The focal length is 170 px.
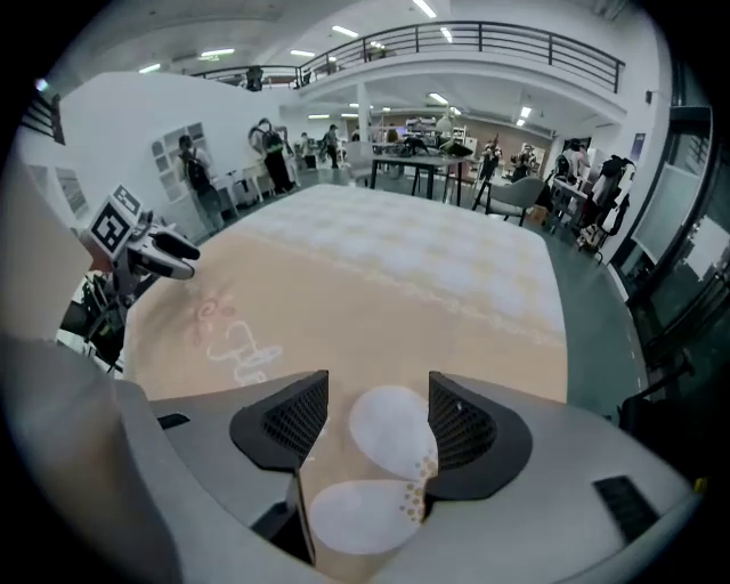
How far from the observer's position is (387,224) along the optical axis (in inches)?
12.35

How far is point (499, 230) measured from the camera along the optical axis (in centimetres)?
29.3

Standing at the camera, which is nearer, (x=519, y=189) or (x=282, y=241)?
(x=282, y=241)

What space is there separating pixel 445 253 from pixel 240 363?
0.30 m

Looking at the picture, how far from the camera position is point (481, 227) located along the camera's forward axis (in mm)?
301

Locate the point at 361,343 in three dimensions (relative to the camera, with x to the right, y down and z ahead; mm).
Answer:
(-13, 49, 158)

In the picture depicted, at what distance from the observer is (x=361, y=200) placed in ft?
1.35

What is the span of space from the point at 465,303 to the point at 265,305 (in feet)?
0.79

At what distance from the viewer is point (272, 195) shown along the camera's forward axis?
2990 mm

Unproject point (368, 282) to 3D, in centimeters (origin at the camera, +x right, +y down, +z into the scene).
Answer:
(-0.7, -1.2, 21.1)

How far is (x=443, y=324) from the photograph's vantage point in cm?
16.6

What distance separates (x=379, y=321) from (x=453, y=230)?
9.10 inches

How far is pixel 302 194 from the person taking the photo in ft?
1.61

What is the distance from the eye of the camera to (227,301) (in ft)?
0.66

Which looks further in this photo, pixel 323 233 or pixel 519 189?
pixel 519 189

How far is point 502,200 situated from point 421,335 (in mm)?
1532

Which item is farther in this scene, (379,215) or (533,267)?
(379,215)

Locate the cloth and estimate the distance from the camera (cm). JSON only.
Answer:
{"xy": [388, 307], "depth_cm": 18.5}
